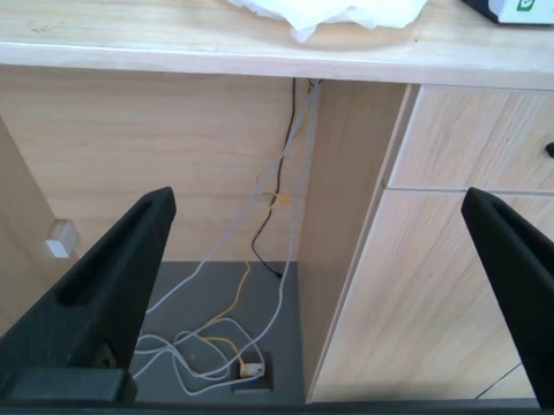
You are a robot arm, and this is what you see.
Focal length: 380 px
How far is point (458, 239) from where the picture was taken in millimeters? Roughly is fine.

499 millimeters

Which one is deeper in the image, point (335, 31) or point (0, 312)?

Point (0, 312)

Which has the larger depth value, point (320, 157) or point (503, 178)?

Point (320, 157)

Tell which is farther away: point (147, 21) or point (37, 346).

Point (147, 21)

How much distance lies between point (37, 346) and point (147, 21), point to point in millimeters? Roughly is fine.

361 millimeters

